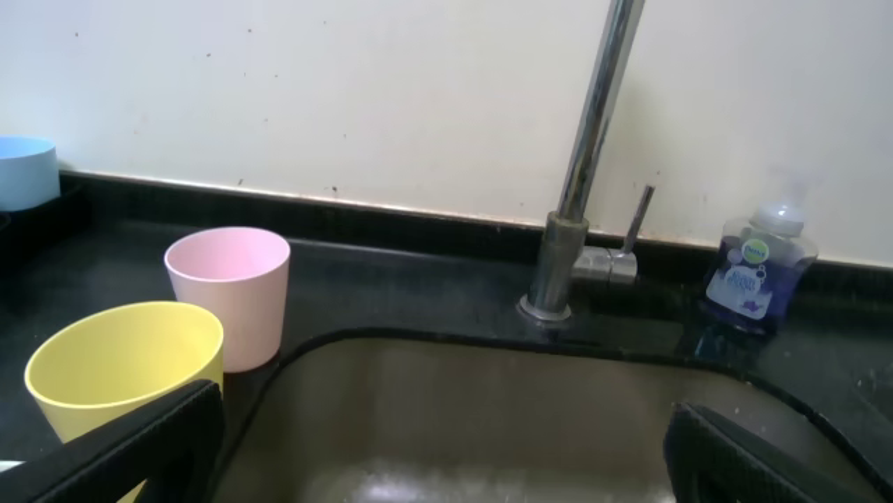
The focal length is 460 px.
1. Would the faucet need a longer hook than the yellow cup at (122, 356) to pull it in to the camera?
yes
2. Raising the minimum range of a depth filter until one of the yellow cup at (122, 356) or the faucet is dropped, which goes first?
the yellow cup
3. Tapping the pink cup at (228, 260) on its right edge sends it which way, away from the centre or toward the centre of the image?
away from the centre
4. If the faucet drifted to the right in the image, would it gain clearance from the yellow cup at (122, 356)?
yes
5. Which direction, right or left from the camera's perspective, does the blue soap bottle at (768, 256) travel if someone pushes it directly toward the yellow cup at (122, 356)?
left
6. Which way should the pink cup at (228, 260) slide to reach the nearer side edge of the photo, right or left?
left
